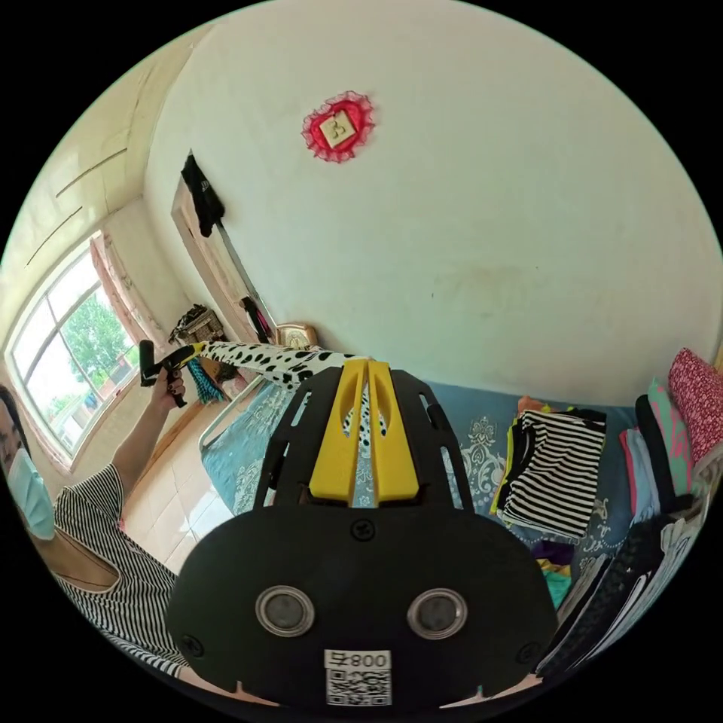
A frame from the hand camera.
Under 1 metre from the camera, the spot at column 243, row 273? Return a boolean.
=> false
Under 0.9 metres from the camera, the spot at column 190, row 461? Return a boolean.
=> false
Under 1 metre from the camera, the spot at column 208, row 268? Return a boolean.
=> false
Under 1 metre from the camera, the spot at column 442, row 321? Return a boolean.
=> true
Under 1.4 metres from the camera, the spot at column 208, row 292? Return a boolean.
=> false
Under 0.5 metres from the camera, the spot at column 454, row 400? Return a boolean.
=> false
